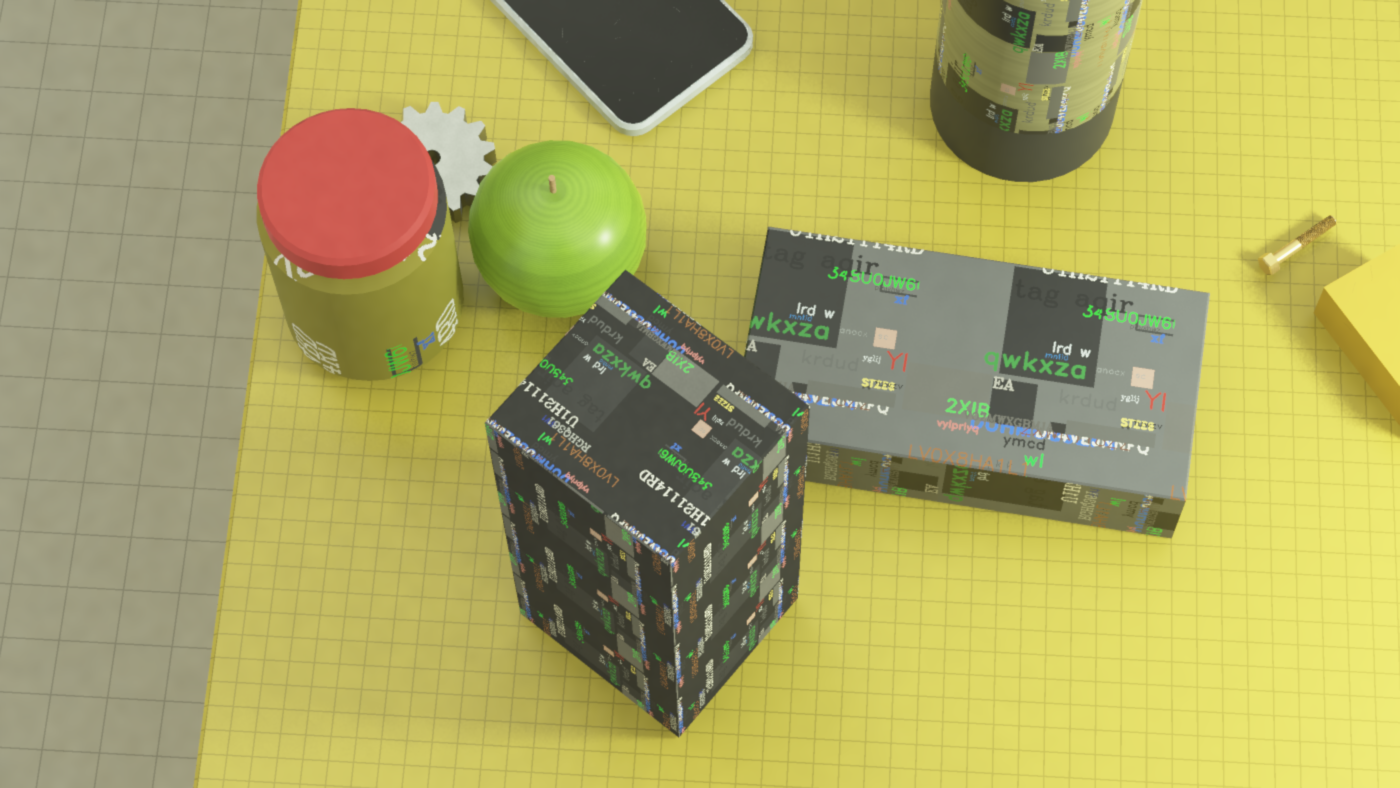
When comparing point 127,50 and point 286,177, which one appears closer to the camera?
point 286,177

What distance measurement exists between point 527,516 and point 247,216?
3.214 feet

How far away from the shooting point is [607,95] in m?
1.220

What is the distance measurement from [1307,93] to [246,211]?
0.915m

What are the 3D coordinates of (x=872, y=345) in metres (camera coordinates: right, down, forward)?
(0.066, -0.018, 1.138)

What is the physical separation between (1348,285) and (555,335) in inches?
12.26

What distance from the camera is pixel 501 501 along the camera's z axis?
1030mm

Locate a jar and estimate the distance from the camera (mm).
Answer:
(360, 244), 1086 mm

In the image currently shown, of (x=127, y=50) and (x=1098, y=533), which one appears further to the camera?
(x=127, y=50)

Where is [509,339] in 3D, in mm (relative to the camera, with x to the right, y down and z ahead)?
(-76, -22, 1185)

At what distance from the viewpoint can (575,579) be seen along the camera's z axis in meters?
1.043

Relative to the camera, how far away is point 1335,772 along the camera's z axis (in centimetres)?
111.0

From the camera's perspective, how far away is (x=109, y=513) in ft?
6.153

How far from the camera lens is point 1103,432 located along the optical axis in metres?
1.123

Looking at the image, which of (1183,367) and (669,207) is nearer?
(1183,367)

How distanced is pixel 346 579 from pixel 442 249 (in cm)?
13.4

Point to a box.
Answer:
(984,379)

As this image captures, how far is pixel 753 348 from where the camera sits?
113.8 centimetres

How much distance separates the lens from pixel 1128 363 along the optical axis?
3.721ft
